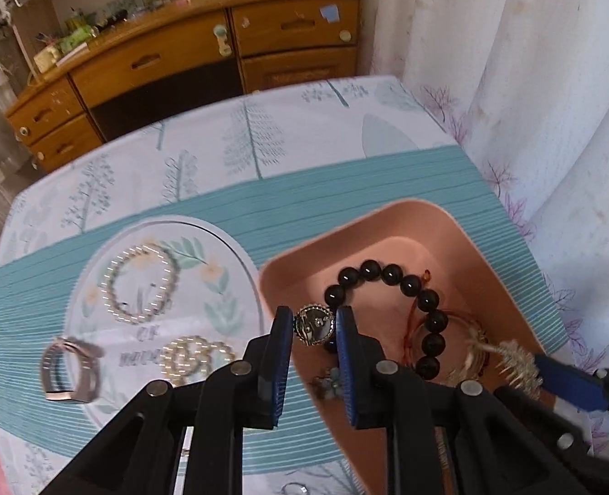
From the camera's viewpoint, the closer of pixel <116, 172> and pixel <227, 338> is pixel <227, 338>.
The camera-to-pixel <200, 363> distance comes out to 171 mm.
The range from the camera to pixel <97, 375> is 165 mm.
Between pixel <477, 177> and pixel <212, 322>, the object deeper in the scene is pixel <477, 177>.
